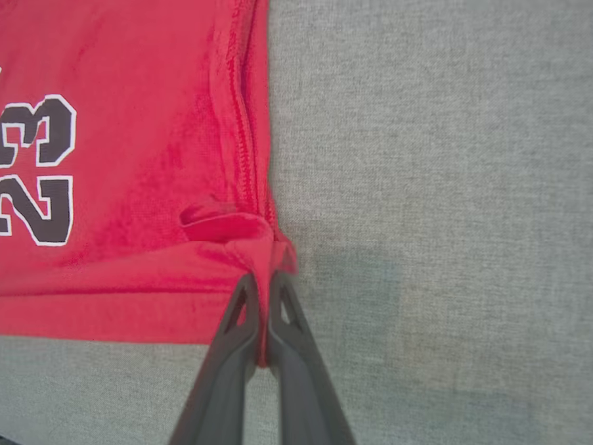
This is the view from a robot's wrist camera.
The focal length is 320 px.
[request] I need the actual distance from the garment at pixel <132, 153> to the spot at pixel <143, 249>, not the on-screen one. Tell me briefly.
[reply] About 5.2 centimeters.
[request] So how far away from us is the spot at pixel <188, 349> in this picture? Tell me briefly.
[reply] That's 15.6 centimeters.
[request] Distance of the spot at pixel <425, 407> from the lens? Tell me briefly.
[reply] Estimated at 13.7 centimeters.
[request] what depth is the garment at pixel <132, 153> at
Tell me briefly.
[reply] It's about 16.9 centimeters away.
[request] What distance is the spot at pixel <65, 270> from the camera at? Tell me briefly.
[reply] Looks like 16.8 centimeters.
